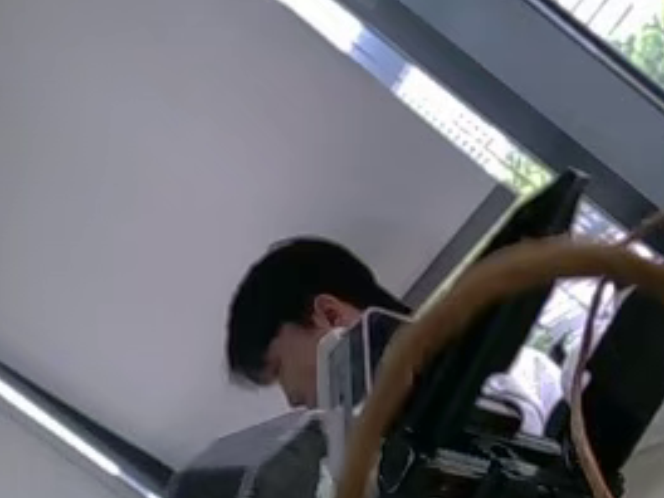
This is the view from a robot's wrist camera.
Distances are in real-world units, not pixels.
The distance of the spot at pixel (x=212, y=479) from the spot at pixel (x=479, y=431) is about 188 millimeters.
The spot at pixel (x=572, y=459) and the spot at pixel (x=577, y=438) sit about 12 millimeters from each other.
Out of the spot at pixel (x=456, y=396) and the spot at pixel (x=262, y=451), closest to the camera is the spot at pixel (x=262, y=451).
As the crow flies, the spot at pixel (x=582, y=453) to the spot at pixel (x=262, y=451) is 180 millimeters.
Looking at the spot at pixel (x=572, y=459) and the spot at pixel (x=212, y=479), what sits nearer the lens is the spot at pixel (x=212, y=479).
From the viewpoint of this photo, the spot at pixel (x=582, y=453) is 250 millimeters away.
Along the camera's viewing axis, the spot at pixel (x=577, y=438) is 250 millimeters out.
